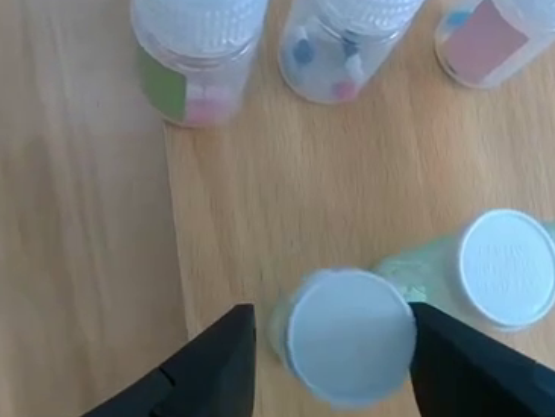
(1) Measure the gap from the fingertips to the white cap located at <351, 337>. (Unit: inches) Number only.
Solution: 0.5
